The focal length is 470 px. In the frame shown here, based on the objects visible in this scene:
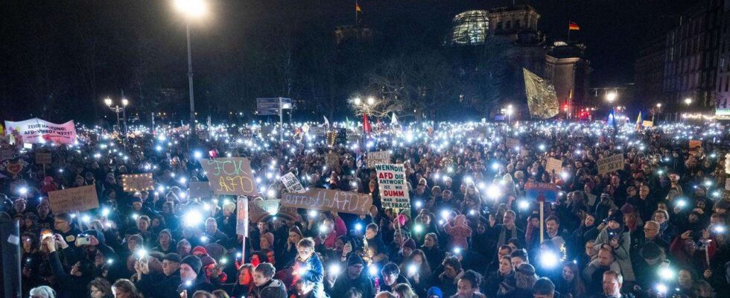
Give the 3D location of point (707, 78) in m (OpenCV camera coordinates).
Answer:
(44.20, -9.09, 61.00)

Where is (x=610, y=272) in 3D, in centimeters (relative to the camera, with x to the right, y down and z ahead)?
(232, 117, 447)

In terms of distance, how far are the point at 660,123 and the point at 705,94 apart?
43.5ft

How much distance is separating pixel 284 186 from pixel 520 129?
29.0 meters

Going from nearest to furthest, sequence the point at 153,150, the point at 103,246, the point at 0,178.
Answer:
the point at 103,246 → the point at 0,178 → the point at 153,150

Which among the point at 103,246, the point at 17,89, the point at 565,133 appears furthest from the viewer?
the point at 17,89

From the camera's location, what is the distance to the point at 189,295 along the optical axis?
16.1ft

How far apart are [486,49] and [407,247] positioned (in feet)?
135

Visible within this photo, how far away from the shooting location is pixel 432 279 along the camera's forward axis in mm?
5836

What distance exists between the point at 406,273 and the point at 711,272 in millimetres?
3687

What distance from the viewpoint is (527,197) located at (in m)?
9.06

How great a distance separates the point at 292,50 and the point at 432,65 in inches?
632

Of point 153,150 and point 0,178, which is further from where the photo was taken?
point 153,150

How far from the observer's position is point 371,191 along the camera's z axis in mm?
10641

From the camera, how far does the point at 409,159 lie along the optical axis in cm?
1547

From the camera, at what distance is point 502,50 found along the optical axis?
155ft

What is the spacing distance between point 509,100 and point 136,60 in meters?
42.1

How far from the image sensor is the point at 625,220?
6.94 meters

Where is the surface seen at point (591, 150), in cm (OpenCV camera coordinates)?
(812, 7, 1691)

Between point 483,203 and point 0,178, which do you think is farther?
point 0,178

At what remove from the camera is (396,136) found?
26.8m

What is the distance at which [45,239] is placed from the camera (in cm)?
573

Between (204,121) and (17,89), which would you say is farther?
(204,121)
